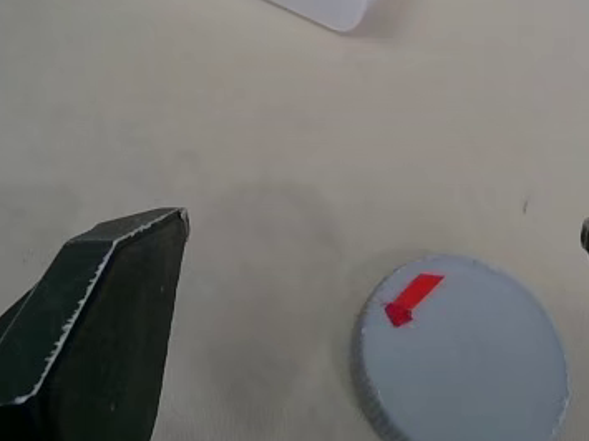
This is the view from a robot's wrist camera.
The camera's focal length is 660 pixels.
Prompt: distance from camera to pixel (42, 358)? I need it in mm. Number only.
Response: 63

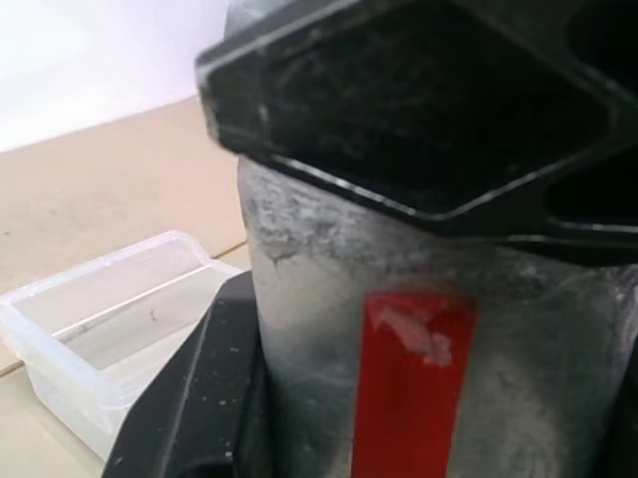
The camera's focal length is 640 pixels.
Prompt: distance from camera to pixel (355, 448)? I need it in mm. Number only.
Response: 62

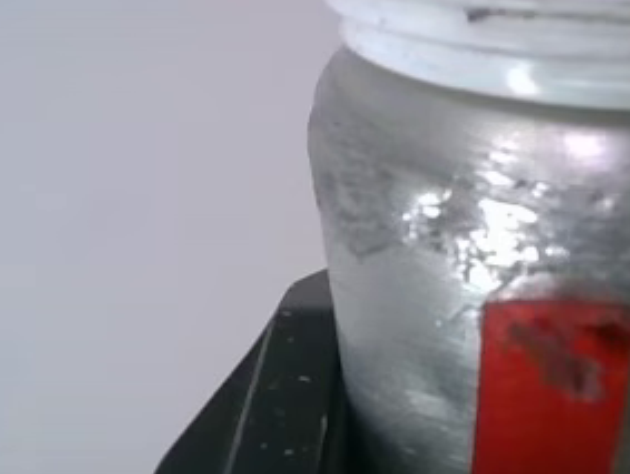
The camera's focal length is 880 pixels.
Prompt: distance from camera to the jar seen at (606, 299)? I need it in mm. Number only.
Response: 54

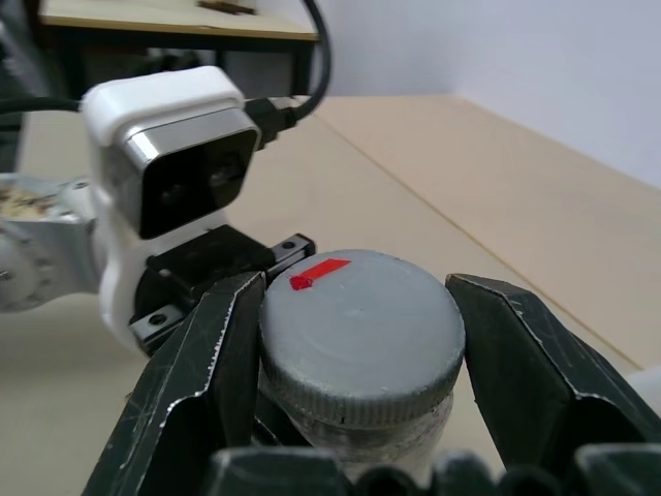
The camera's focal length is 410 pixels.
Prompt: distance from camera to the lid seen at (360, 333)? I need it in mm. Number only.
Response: 85

